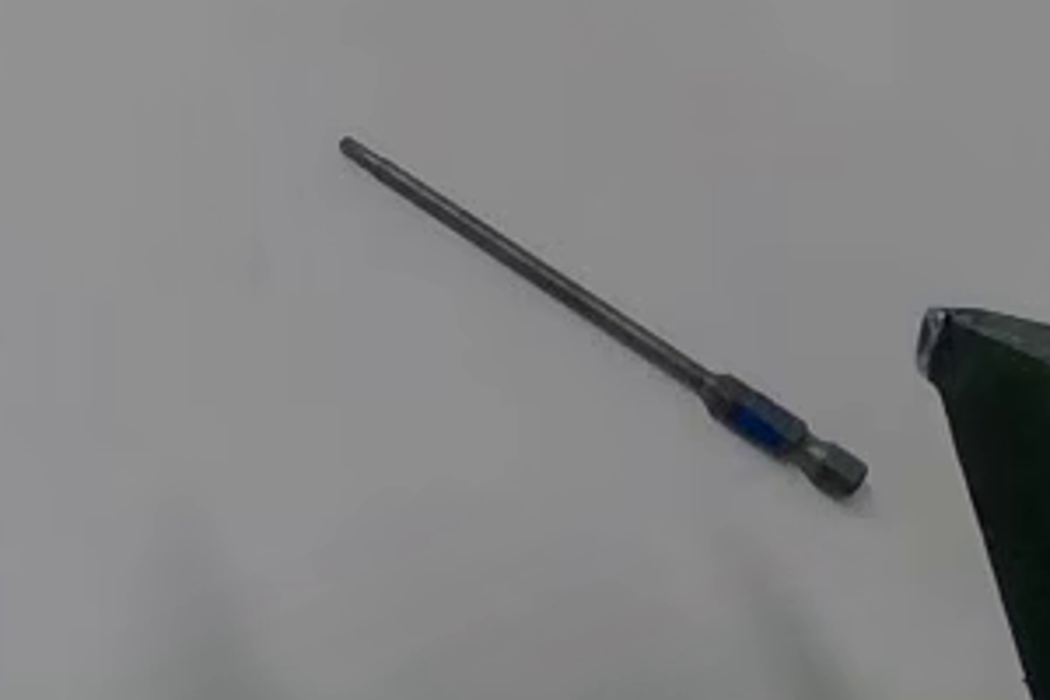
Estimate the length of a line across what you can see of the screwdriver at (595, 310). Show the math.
Actual span ≈ 9.7 cm
Endpoints: (341, 141), (859, 486)
Span in pixels = √((859 - 341)² + (486 - 141)²) = 622 px
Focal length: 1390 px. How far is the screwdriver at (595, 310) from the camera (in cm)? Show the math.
Distance = focal length × actual span / span in pixels = 1390 × 9.7 / 622 = 21.7 cm
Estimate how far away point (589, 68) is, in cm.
23.8
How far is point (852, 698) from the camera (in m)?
0.196
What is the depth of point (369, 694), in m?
0.194
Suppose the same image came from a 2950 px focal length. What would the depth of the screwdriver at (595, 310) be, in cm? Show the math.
Distance = focal length × actual span / span in pixels = 2950 × 9.7 / 622 = 46.0 cm
